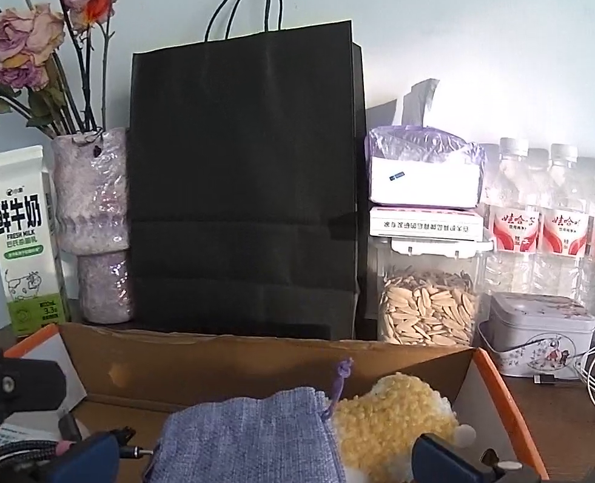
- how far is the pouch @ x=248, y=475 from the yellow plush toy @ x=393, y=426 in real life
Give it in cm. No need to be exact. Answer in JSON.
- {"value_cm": 8}
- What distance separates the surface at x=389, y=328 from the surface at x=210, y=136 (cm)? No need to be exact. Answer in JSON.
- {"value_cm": 26}
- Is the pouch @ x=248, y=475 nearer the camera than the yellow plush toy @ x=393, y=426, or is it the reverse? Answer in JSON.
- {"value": "pouch"}
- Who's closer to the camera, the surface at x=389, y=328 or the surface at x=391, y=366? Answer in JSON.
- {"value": "surface at x=391, y=366"}
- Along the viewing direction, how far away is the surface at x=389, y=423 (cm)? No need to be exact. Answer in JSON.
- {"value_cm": 21}
